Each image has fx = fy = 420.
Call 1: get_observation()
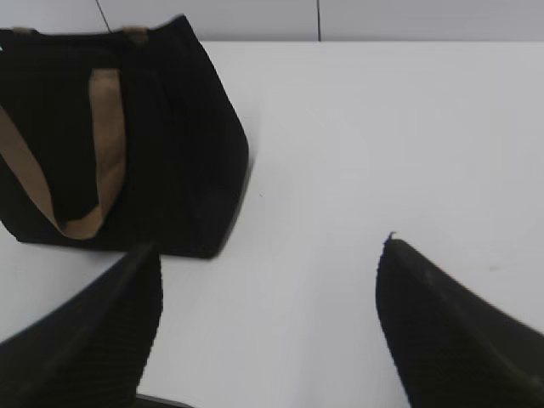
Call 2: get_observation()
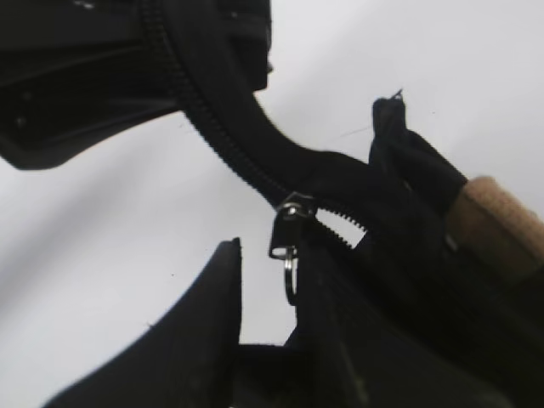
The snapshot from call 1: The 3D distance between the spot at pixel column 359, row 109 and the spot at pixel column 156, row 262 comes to 41.1 centimetres.
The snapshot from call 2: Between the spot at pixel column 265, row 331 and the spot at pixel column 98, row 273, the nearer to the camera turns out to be the spot at pixel column 265, row 331.
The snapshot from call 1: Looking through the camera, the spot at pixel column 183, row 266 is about 39.3 centimetres away.
